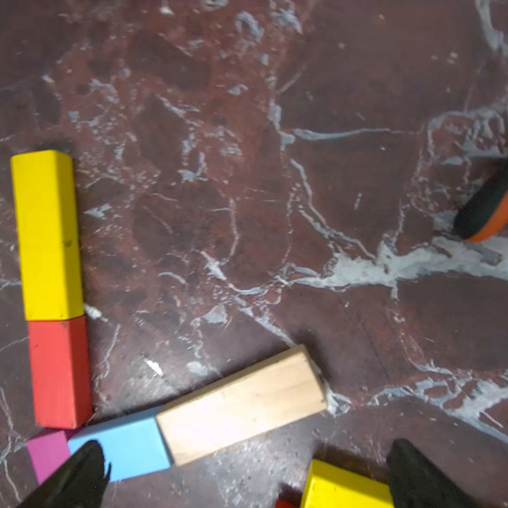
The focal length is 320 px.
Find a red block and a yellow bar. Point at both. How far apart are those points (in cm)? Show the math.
Red block: at (60, 351), depth ≈ 18.5 cm
Yellow bar: at (41, 170), depth ≈ 18.0 cm
Difference across the image ≈ 9.8 cm
Depth difference = 18.5 - 18.0 = 0.5 cm
Total distance = √(difference across the image² + depth difference²) = √(9.8² + 0.5²) = 9.8 cm
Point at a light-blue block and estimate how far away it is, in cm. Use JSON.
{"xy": [128, 437], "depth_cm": 17.9}
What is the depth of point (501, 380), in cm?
15.2
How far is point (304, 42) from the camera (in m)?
0.161
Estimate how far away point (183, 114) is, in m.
0.176
